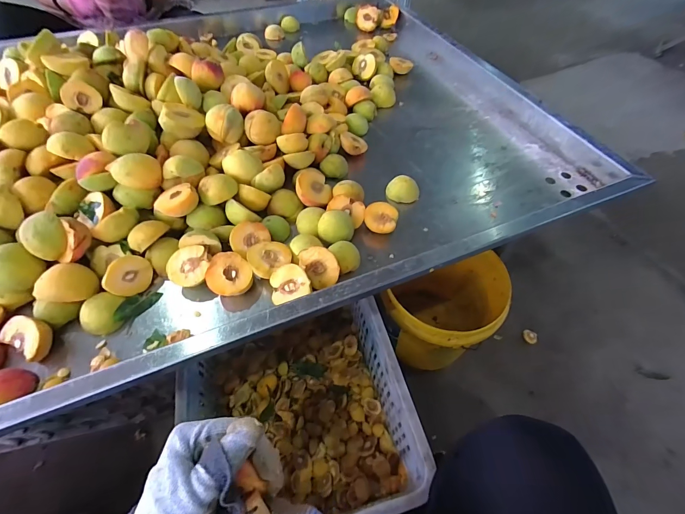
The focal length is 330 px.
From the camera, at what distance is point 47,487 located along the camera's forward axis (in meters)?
0.715

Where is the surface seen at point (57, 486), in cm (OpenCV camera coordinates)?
(-61.6, 49.7, 72.5)

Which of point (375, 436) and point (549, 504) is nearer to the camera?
point (549, 504)

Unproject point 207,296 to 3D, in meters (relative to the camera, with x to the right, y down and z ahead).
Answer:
(-0.202, 0.059, 0.499)

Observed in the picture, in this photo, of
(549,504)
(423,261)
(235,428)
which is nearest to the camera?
(235,428)

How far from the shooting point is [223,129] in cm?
59.3

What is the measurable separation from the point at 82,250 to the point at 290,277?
1.013ft

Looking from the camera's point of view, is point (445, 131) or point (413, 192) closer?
point (413, 192)

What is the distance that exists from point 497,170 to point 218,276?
1.914ft

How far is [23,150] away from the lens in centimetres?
54.6

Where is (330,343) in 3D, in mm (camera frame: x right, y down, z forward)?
(-28, 198, 756)

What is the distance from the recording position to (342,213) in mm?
549

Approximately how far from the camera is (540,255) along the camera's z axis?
101.8 cm

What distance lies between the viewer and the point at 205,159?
615 mm

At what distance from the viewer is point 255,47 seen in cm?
93.7

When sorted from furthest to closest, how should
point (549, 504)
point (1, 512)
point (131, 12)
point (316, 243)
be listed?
point (131, 12), point (1, 512), point (316, 243), point (549, 504)

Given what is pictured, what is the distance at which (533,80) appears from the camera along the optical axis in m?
1.792

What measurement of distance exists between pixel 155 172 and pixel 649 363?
1236 mm

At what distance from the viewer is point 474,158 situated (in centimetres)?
70.7

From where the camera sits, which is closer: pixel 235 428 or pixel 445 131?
pixel 235 428

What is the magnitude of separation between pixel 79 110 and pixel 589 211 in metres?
1.448

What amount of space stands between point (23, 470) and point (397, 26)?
1511 mm

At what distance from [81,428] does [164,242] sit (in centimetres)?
57.8
